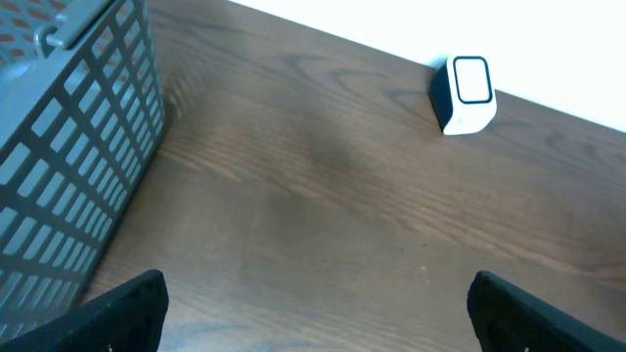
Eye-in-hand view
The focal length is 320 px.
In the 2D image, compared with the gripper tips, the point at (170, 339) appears lower.
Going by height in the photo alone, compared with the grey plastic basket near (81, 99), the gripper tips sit lower.
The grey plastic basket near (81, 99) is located 24 centimeters from the end effector's fingertips.
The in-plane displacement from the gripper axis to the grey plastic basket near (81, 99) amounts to 17 centimeters left and 2 centimeters up.
